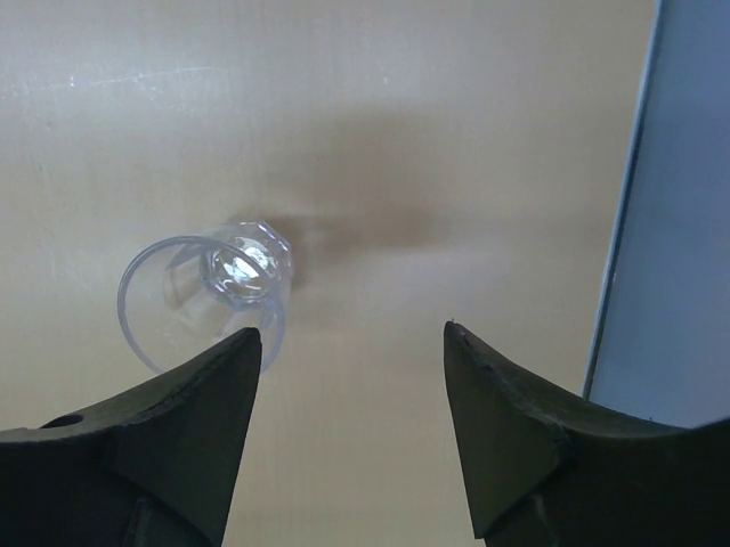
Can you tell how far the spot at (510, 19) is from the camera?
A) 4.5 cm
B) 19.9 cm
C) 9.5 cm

B

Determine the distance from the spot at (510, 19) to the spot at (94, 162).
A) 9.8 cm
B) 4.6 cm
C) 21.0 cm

C

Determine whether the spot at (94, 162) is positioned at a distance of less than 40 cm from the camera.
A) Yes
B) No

A

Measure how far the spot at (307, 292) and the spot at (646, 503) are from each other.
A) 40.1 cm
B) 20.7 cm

B

